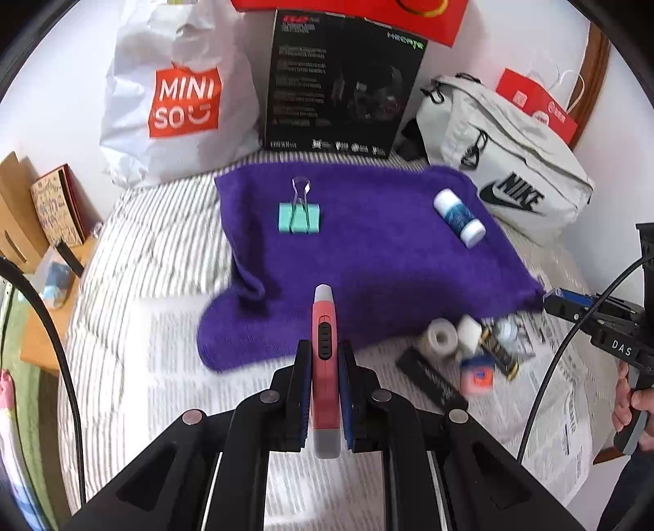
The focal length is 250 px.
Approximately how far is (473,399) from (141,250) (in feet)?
1.219

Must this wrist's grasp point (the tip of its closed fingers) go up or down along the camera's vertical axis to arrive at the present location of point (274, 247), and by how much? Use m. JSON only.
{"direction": "up", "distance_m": 0.070}

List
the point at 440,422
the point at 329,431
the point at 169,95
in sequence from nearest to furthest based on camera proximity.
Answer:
the point at 440,422
the point at 329,431
the point at 169,95

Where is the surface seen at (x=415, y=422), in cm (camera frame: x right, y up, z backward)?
(2.7, -4.0, -6.2)

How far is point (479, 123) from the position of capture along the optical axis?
0.875 feet

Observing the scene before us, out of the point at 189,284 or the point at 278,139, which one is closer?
the point at 189,284

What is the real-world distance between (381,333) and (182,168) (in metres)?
0.311

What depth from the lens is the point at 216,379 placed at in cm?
16.9

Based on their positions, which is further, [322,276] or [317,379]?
[322,276]

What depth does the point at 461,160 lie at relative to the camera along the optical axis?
306 millimetres

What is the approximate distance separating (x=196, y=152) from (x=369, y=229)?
0.234 m

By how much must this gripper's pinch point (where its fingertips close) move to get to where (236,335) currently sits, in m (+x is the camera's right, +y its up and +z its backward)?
(-0.058, 0.000, -0.027)

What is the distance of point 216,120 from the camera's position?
224 millimetres

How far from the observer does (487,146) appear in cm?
28.0

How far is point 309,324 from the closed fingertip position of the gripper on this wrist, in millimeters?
40

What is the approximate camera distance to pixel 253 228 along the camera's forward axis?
0.235m

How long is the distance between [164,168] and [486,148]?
459 mm

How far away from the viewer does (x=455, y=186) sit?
32.1 centimetres

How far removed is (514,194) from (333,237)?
12.65 inches

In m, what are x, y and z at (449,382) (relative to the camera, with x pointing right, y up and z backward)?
(0.113, -0.088, -0.193)

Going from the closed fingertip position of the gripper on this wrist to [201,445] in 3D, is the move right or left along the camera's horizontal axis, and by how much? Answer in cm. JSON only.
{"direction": "left", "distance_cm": 3.4}

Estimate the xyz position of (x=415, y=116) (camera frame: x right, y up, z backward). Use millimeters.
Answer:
(181, 329, -391)

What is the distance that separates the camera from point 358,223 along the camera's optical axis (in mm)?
275

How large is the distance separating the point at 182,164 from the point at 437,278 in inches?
13.34

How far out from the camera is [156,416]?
14.0 cm

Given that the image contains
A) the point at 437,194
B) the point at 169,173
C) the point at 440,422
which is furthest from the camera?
the point at 437,194

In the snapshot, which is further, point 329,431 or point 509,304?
point 509,304
